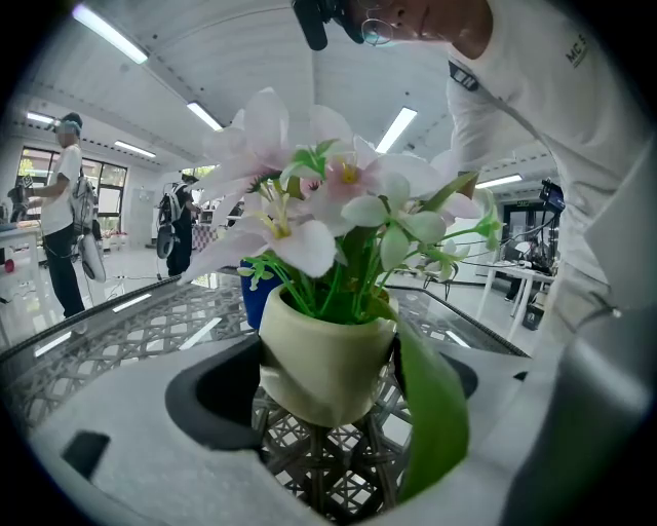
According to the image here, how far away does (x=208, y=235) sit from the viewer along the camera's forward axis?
2.075 metres

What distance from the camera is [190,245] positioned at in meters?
1.847

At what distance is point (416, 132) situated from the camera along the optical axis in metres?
2.141

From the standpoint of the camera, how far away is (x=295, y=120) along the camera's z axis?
87.86 inches
